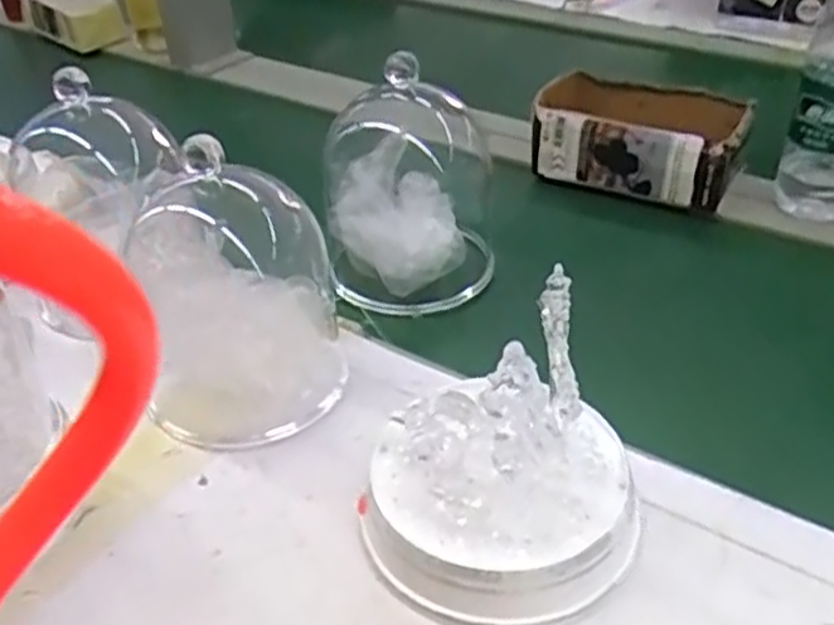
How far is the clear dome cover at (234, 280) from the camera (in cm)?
52.9
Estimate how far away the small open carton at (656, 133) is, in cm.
78.1
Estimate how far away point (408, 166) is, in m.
0.585
